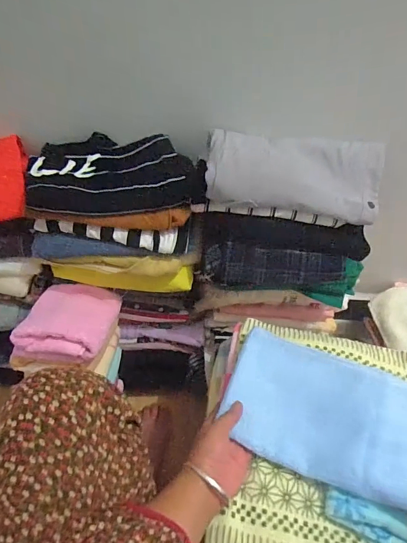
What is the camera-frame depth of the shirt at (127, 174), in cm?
56.8
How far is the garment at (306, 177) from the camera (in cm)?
55.5
